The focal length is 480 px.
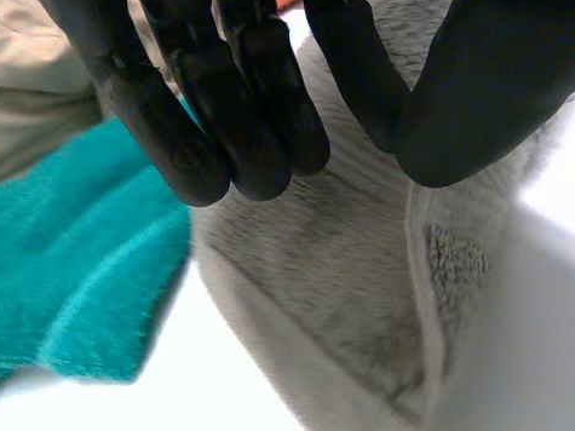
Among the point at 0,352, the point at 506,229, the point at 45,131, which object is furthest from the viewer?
the point at 45,131

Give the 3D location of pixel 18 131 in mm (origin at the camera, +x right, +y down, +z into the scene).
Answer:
(-203, -64, 368)

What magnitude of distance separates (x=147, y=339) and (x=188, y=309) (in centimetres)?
2.1

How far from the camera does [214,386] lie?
0.17m

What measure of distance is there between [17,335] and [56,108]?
230 millimetres

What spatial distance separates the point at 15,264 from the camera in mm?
256

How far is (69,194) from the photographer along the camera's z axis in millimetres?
286

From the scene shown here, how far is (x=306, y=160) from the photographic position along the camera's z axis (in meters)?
0.13

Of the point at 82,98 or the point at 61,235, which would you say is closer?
the point at 61,235

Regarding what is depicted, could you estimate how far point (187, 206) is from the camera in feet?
0.77

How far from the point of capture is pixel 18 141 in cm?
37.1

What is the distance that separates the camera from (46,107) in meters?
0.38

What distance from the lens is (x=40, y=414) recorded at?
0.20m

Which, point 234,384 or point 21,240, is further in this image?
point 21,240

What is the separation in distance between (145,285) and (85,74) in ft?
0.73

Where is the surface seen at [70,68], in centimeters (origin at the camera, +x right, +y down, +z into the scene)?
(-15.5, -10.6, 34.7)

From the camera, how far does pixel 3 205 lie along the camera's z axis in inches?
12.07

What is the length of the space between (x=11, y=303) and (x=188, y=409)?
11.4 cm

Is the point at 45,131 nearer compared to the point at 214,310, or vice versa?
the point at 214,310

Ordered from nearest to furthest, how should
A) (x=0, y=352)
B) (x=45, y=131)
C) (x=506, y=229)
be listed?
(x=506, y=229)
(x=0, y=352)
(x=45, y=131)

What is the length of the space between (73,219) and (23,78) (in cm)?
13.4

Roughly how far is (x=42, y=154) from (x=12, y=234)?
13.3 cm

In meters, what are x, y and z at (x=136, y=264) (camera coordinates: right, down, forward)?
(-0.065, 0.021, 0.209)
